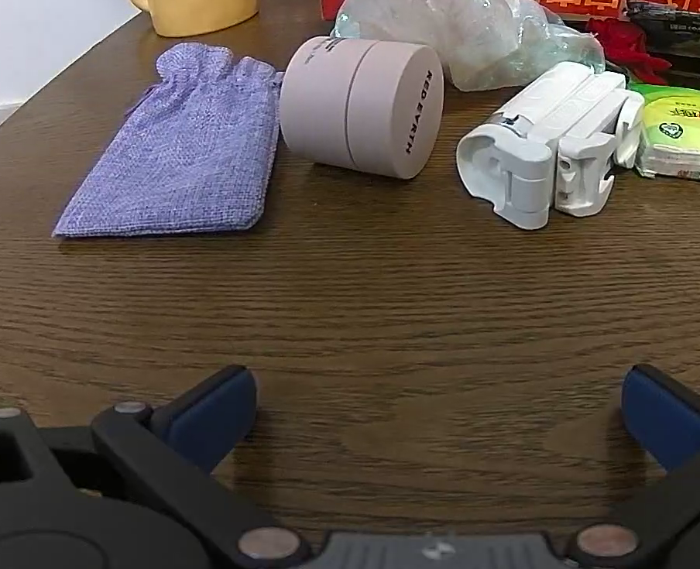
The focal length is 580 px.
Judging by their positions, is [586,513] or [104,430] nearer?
[104,430]

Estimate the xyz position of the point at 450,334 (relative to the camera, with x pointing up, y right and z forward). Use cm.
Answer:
(-1.5, 3.0, 17.1)

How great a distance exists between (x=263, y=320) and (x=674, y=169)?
0.577 feet

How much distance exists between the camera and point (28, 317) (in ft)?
0.644

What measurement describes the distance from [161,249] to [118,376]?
0.061 metres

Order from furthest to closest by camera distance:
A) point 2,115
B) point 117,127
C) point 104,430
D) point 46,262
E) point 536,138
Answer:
point 2,115
point 117,127
point 46,262
point 536,138
point 104,430

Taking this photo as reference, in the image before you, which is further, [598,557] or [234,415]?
[234,415]

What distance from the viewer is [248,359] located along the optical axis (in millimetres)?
173

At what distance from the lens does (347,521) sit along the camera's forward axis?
132mm

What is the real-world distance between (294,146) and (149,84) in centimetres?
17.9

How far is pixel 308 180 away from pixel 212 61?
0.106 metres

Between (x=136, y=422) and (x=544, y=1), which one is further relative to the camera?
(x=544, y=1)

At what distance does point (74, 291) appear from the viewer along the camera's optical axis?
0.204 meters

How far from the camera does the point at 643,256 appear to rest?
0.608 ft

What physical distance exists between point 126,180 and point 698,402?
236mm

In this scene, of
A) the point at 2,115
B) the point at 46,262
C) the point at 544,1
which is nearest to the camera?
the point at 46,262

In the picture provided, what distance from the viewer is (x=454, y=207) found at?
216 millimetres

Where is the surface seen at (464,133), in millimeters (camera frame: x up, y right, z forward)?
(70, 52, 258)

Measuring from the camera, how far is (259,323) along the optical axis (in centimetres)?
18.3

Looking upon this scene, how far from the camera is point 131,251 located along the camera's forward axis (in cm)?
21.7

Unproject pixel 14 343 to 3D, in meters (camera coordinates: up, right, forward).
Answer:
(-0.024, -0.124, 0.186)

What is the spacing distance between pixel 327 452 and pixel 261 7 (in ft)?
1.394

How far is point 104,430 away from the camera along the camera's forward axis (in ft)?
0.296
